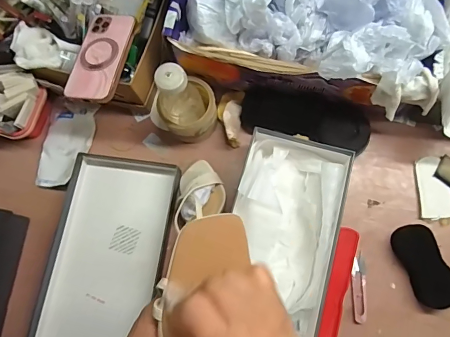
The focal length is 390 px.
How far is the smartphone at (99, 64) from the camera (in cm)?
56.8
